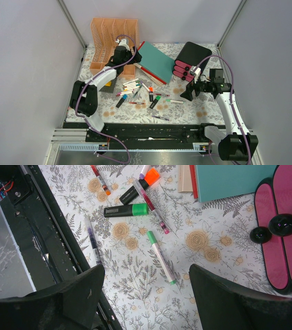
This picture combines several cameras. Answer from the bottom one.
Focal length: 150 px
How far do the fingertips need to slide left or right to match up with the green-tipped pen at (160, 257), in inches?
right 1.1
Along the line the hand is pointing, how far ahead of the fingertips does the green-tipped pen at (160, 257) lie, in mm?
104
